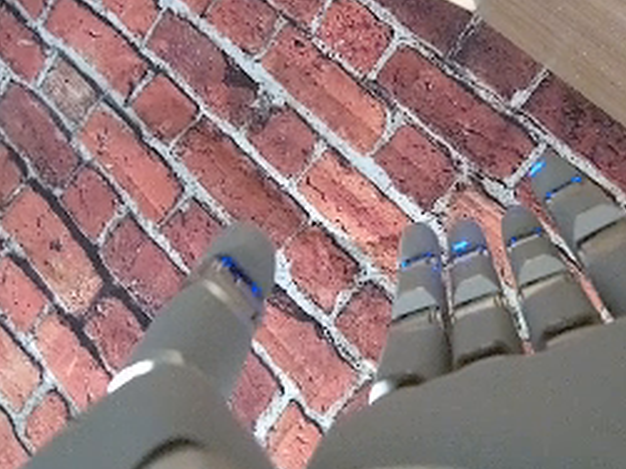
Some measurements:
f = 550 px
Subtracting the depth of point 485,103 from that of point 26,158 gives 24.2 centimetres.
The Euclidean distance from point 8,407 to point 263,168 measures 40.9 centimetres.
Point 415,200 has a depth from the camera of 56.4 centimetres.
Along the camera's viewing axis, point 250,155 is 65.6 centimetres out.
The distance of point 53,288 from point 415,200 is about 45.4 centimetres.
The camera sees point 263,168 at a depth of 64.6 centimetres.
